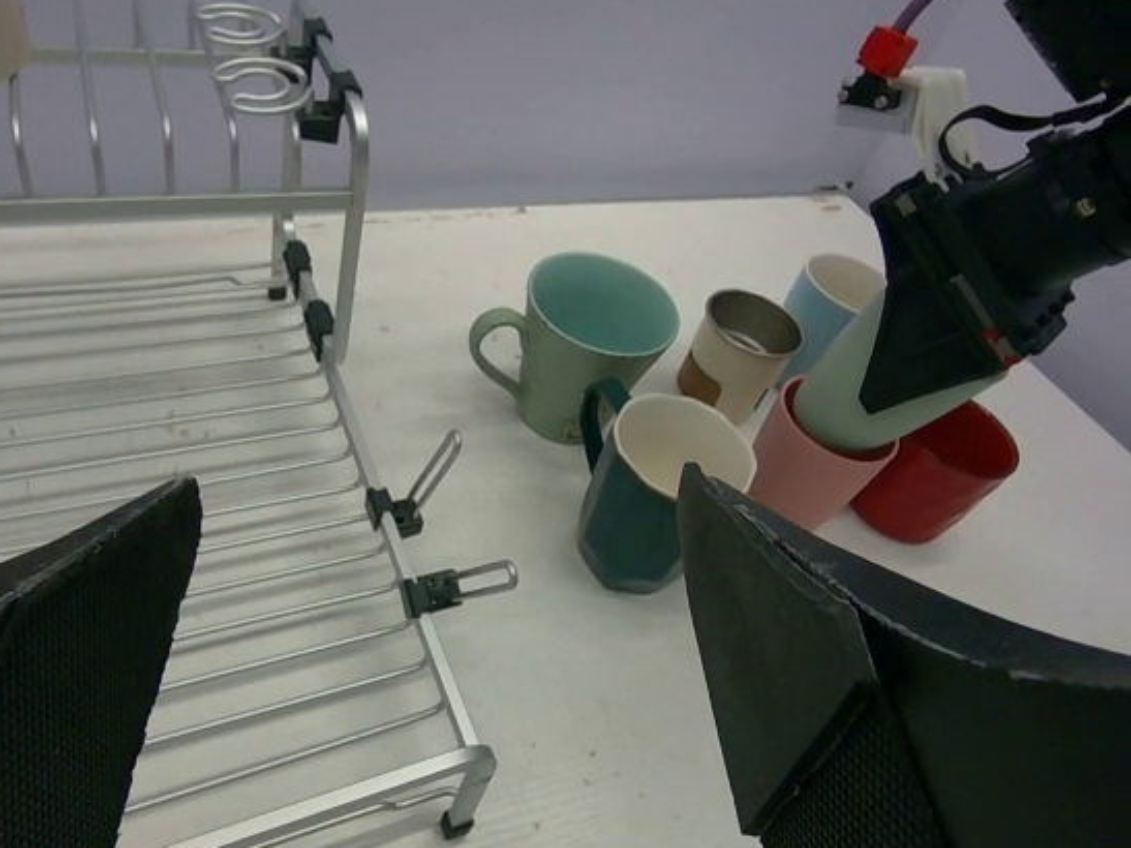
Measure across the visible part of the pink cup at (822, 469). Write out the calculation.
True size ≈ 7.3 cm
Opposite edges: (761, 426), (857, 494)
Size in pixels = √((857 − 761)² + (494 − 426)²) = 118 px
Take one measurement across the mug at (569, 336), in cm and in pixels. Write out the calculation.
True size ≈ 12.5 cm
Opposite edges: (513, 395), (635, 269)
Size in pixels = √((635 − 513)² + (395 − 269)²) = 175 px
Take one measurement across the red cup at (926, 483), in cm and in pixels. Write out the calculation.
True size ≈ 11.5 cm
Opposite edges: (877, 529), (997, 420)
Size in pixels = √((997 − 877)² + (529 − 420)²) = 162 px
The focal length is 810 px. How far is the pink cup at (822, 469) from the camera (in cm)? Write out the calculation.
Distance = focal length × true size / size in pixels = 810 × 7.3 / 118 = 50.1 cm
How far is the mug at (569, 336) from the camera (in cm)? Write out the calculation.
Distance = focal length × true size / size in pixels = 810 × 12.5 / 175 = 57.9 cm
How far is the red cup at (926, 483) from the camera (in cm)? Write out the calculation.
Distance = focal length × true size / size in pixels = 810 × 11.5 / 162 = 57.5 cm
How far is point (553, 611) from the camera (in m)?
0.49
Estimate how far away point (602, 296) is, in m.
0.59
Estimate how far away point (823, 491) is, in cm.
50.9
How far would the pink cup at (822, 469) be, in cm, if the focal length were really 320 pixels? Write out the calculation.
Distance = focal length × true size / size in pixels = 320 × 7.3 / 118 = 19.8 cm
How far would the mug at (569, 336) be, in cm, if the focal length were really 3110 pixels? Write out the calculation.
Distance = focal length × true size / size in pixels = 3110 × 12.5 / 175 = 222.1 cm
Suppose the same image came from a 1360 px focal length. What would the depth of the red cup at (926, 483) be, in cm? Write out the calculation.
Distance = focal length × true size / size in pixels = 1360 × 11.5 / 162 = 96.5 cm
